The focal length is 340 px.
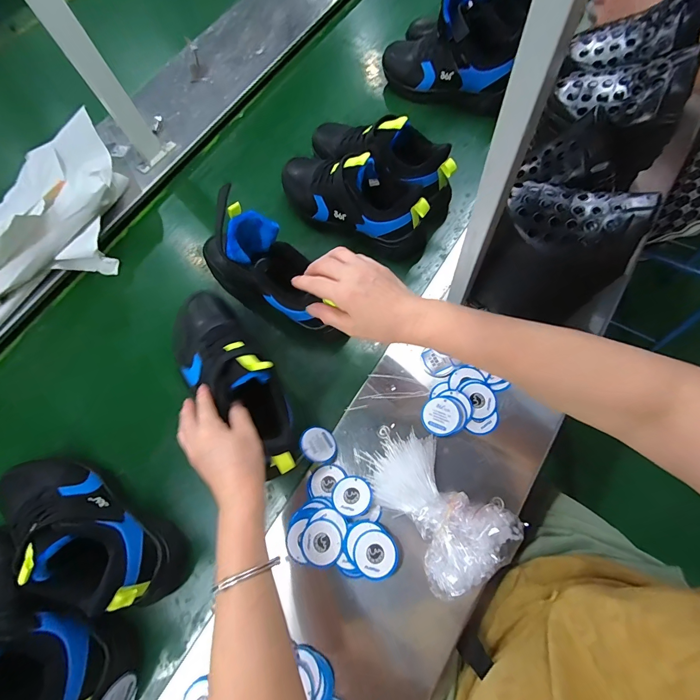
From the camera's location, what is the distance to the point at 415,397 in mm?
465

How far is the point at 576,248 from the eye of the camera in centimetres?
35.3

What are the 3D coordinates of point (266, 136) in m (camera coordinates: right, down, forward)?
(-0.178, -0.454, 0.721)

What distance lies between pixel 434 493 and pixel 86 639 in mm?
423

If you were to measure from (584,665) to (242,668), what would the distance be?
10.17 inches

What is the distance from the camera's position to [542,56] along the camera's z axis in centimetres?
19.1

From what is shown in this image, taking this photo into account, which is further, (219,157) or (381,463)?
(219,157)

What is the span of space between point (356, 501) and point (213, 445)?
18.1cm

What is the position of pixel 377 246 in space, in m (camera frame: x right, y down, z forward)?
(0.044, -0.170, 0.557)

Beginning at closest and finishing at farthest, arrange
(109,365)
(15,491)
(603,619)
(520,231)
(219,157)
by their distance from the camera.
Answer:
(603,619), (520,231), (15,491), (109,365), (219,157)

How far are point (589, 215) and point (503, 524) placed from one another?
0.336 metres

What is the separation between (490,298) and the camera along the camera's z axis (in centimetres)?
48.1

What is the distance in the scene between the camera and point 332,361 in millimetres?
516

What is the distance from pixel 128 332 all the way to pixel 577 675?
69.8 cm

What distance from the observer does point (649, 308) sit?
3.975 ft

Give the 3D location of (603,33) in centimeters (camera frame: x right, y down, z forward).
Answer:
(31.8, -39.7, 42.5)

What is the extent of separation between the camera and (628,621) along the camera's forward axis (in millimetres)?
237

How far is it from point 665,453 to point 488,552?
0.187 metres

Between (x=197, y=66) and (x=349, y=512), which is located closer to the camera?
(x=349, y=512)

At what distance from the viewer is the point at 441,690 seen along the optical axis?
395 millimetres

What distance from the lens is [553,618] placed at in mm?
285

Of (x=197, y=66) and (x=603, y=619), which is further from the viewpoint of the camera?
(x=197, y=66)

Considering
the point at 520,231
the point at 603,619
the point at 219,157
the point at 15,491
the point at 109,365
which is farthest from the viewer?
the point at 219,157
